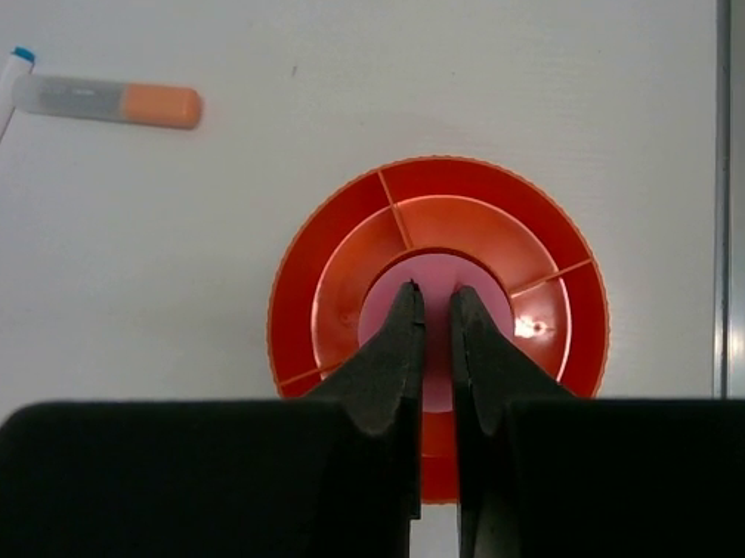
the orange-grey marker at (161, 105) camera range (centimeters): 35.3
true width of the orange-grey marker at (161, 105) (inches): 0.9
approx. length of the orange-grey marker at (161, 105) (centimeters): 12.2
